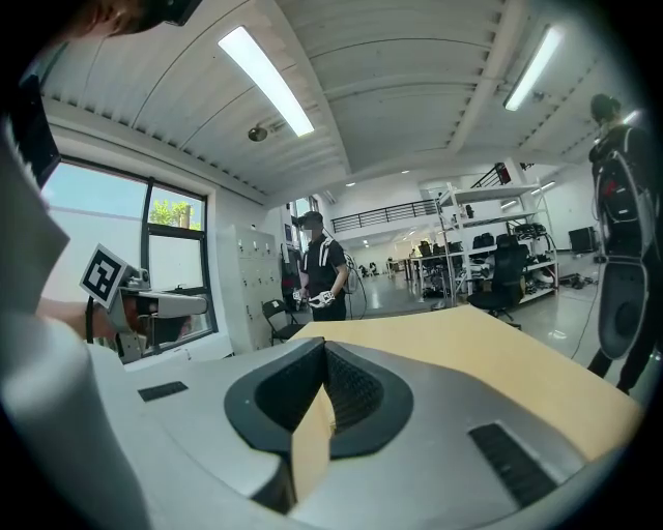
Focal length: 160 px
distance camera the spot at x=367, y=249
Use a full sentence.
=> The spot at x=367, y=249 is at a depth of 200.4 in.
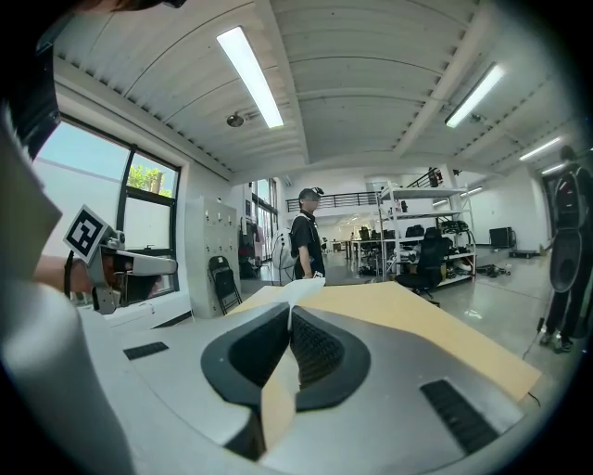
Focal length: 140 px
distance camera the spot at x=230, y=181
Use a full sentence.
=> The spot at x=230, y=181 is at a depth of 117.2 in.
